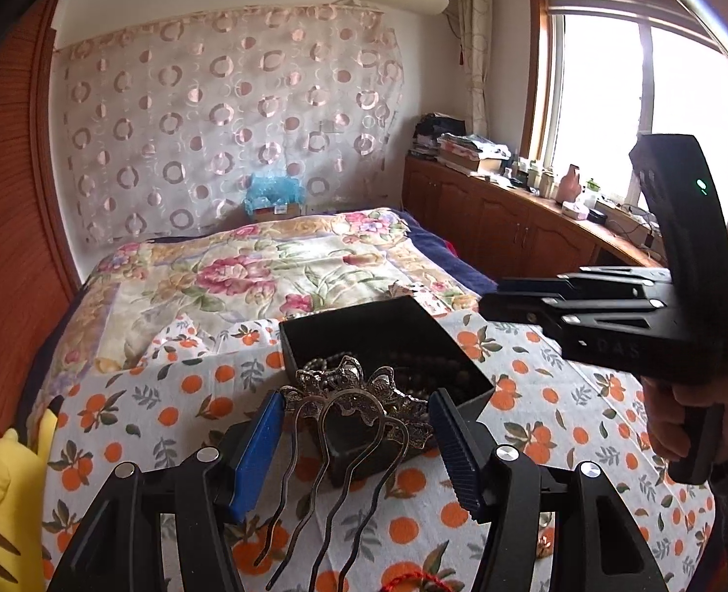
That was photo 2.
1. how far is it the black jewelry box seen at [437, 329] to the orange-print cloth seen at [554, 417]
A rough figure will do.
155 millimetres
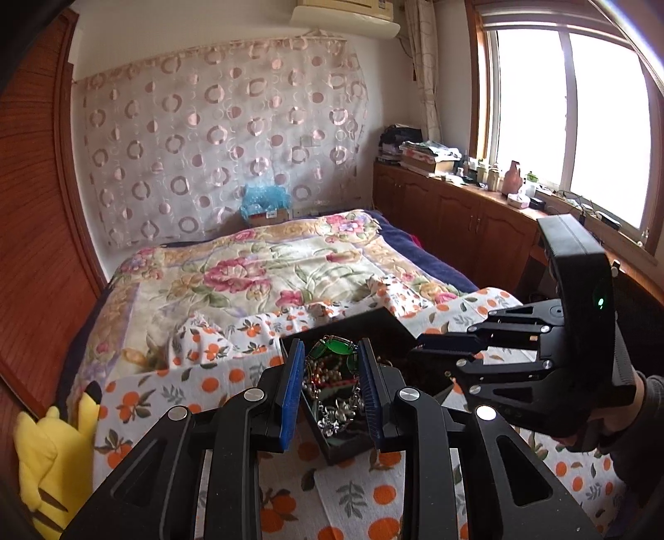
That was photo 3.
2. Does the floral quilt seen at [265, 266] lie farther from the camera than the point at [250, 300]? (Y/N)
Y
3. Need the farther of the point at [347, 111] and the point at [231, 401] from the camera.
the point at [347, 111]
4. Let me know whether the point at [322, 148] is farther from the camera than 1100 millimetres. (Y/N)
Y
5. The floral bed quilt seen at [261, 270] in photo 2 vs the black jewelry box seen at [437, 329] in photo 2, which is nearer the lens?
the black jewelry box
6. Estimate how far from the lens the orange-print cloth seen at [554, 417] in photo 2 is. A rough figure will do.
237 millimetres
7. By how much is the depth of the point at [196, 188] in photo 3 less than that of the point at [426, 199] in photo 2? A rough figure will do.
416 millimetres
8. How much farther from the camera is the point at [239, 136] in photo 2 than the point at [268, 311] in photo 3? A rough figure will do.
787 millimetres
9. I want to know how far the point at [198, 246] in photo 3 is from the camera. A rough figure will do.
1171 millimetres
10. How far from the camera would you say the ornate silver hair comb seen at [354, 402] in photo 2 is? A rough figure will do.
124 millimetres
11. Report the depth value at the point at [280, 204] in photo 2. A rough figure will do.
1775 millimetres
